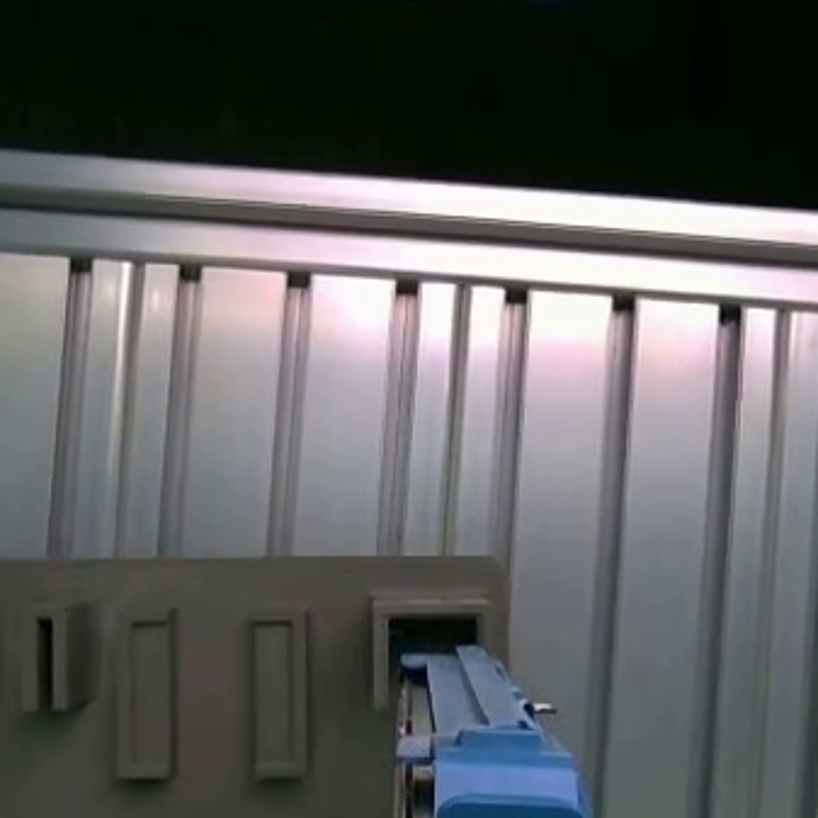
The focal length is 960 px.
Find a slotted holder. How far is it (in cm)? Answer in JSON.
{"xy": [154, 760], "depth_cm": 33.0}
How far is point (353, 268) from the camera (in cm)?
34.8
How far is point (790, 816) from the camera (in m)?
0.350
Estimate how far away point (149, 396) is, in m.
0.347
